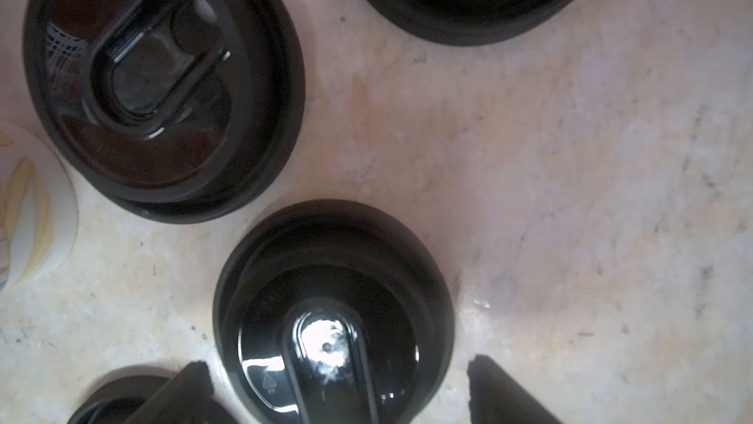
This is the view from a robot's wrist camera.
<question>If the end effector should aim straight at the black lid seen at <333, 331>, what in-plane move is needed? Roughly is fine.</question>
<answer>1 mm to the left and 11 mm up</answer>
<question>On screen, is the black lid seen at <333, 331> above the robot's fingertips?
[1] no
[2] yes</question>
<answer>[2] yes</answer>
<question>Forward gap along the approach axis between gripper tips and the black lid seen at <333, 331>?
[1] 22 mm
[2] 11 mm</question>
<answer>[2] 11 mm</answer>
